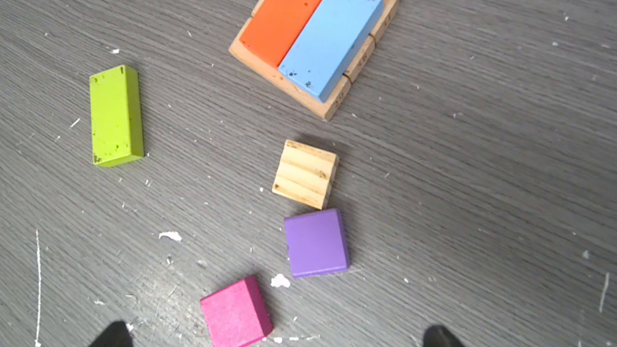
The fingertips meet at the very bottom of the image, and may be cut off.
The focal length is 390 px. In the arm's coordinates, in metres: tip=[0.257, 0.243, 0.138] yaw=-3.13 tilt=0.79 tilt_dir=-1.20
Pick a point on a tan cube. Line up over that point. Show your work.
Tan cube: at (305, 173)
Where the gripper would land: (355, 280)
Error right in the image ≈ -0.021 m
Error up in the image ≈ 0.052 m
Image right, in the arm's axes = (cos(yaw), sin(yaw)) = (cos(-3.13), sin(-3.13)) = (-1.000, -0.012)
Image up, in the arm's axes = (-sin(yaw), cos(yaw)) = (0.012, -1.000)
Move = error right × image right + error up × image up = -0.021 × (-1.000, -0.012) + 0.052 × (0.012, -1.000) = (0.022, -0.052) m
Goal = tip + move = (0.257, 0.243) + (0.022, -0.052) = (0.279, 0.191) m
Distance to move = √(0.022² + (-0.052)²) = 0.056 m
Lined up before moving (within 0.02 m)? 0.056 ≥ 0.02, so no
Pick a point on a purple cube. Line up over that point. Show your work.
Purple cube: at (318, 243)
Where the gripper would land: (355, 280)
Error right in the image ≈ -0.016 m
Error up in the image ≈ 0.018 m
Image right, in the arm's axes = (cos(yaw), sin(yaw)) = (cos(-3.13), sin(-3.13)) = (-1.000, -0.012)
Image up, in the arm's axes = (-sin(yaw), cos(yaw)) = (0.012, -1.000)
Move = error right × image right + error up × image up = -0.016 × (-1.000, -0.012) + 0.018 × (0.012, -1.000) = (0.016, -0.018) m
Goal = tip + move = (0.257, 0.243) + (0.016, -0.018) = (0.273, 0.225) m
Distance to move = √(0.016² + (-0.018)²) = 0.024 m
Lined up before moving (within 0.02 m)? 0.024 ≥ 0.02, so no
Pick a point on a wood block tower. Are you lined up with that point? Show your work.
Wood block tower: at (318, 35)
Where the gripper would land: (355, 280)
Error right in the image ≈ -0.009 m
Error up in the image ≈ 0.120 m
Image right, in the arm's axes = (cos(yaw), sin(yaw)) = (cos(-3.13), sin(-3.13)) = (-1.000, -0.012)
Image up, in the arm's axes = (-sin(yaw), cos(yaw)) = (0.012, -1.000)
Move = error right × image right + error up × image up = -0.009 × (-1.000, -0.012) + 0.120 × (0.012, -1.000) = (0.010, -0.120) m
Goal = tip + move = (0.257, 0.243) + (0.010, -0.120) = (0.267, 0.123) m
Distance to move = √(0.010² + (-0.120)²) = 0.120 m
Lined up (within 0.02 m)? 0.120 ≥ 0.02, so no
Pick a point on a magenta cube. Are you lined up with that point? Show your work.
Magenta cube: at (235, 315)
Where the gripper would land: (355, 280)
Error right in the image ≈ -0.061 m
Error up in the image ≈ -0.016 m
Image right, in the arm's axes = (cos(yaw), sin(yaw)) = (cos(-3.13), sin(-3.13)) = (-1.000, -0.012)
Image up, in the arm's axes = (-sin(yaw), cos(yaw)) = (0.012, -1.000)
Move = error right × image right + error up × image up = -0.061 × (-1.000, -0.012) + (-0.016) × (0.012, -1.000) = (0.061, 0.017) m
Goal = tip + move = (0.257, 0.243) + (0.061, 0.017) = (0.318, 0.260) m
Distance to move = √(0.061² + 0.017²) = 0.063 m
Lined up (within 0.02 m)? 0.063 ≥ 0.02, so no
